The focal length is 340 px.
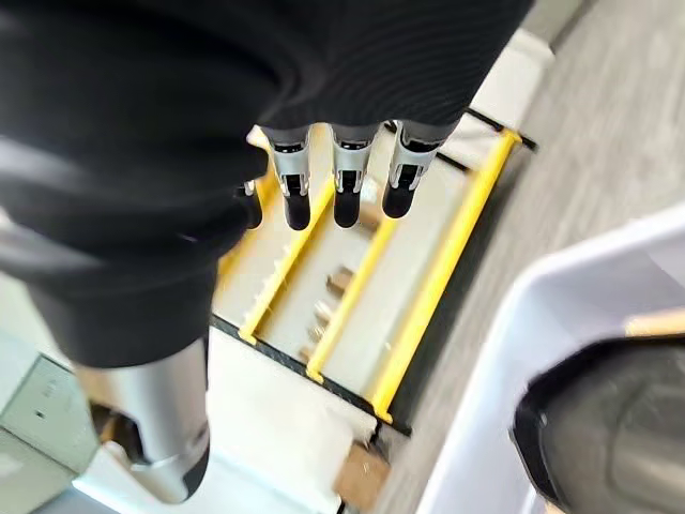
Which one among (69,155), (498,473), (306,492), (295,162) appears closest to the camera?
(69,155)

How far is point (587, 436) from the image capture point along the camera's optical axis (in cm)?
19.3

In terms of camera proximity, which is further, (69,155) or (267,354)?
(267,354)

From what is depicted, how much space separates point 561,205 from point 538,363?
1353 millimetres

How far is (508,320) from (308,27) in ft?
1.04

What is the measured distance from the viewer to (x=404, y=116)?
84 mm

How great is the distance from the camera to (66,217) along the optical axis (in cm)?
4.8

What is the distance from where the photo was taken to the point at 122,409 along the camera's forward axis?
0.07 metres

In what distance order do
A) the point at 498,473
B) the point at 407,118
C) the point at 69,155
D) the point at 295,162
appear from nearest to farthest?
the point at 69,155 → the point at 407,118 → the point at 295,162 → the point at 498,473

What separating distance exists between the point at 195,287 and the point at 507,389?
306 mm

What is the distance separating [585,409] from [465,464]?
0.381 ft

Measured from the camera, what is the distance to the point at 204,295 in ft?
0.22

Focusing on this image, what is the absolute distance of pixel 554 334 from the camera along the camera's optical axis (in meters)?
0.30

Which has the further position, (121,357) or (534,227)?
(534,227)

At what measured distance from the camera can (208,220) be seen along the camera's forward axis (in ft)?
0.20

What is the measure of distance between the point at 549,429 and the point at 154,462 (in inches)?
9.19

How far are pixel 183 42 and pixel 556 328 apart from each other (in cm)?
34.8

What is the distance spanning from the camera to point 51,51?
3.8 cm

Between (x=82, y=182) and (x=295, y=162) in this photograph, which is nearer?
(x=82, y=182)

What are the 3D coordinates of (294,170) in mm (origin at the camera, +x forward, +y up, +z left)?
(147, 45, 14)

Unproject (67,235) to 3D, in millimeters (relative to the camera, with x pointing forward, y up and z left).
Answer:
(50, 6, 38)

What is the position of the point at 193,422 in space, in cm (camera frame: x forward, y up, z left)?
(7.8, -3.4, 3.1)

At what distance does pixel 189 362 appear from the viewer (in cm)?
7.1
